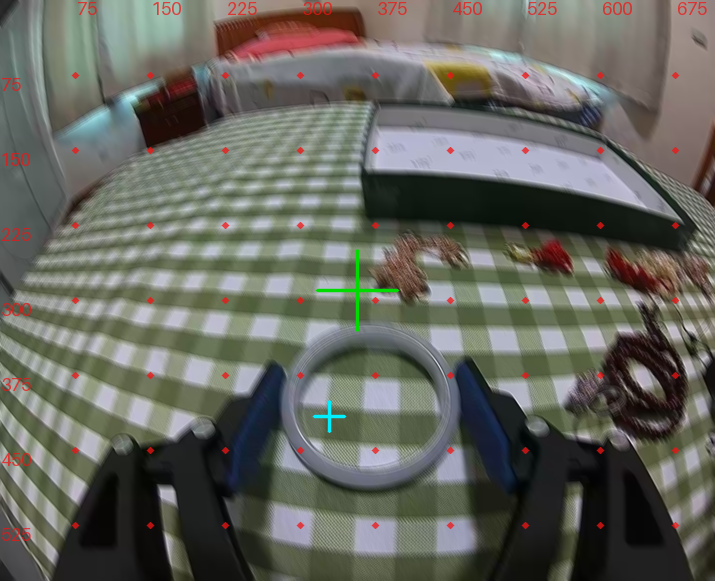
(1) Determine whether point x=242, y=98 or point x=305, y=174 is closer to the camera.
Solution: I'd say point x=305, y=174.
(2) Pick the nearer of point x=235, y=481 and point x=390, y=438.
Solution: Point x=235, y=481 sits closer.
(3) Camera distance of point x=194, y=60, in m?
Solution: 1.479 m.
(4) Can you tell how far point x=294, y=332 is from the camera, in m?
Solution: 0.142 m or so.
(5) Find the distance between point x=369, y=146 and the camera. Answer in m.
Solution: The depth is 0.226 m.
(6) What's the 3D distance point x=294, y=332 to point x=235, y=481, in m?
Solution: Around 0.086 m, point to point.
